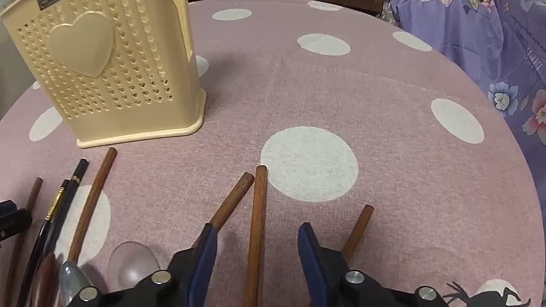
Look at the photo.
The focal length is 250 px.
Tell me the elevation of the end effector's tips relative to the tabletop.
1.6 centimetres
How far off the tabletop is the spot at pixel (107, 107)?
3.8 centimetres
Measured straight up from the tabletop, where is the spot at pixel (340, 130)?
0.0 centimetres
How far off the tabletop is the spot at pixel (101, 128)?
1.9 centimetres
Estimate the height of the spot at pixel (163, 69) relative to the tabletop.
6.3 centimetres
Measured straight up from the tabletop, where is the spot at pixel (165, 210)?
0.0 centimetres
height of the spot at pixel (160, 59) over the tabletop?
7.1 centimetres
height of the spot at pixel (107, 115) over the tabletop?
3.1 centimetres
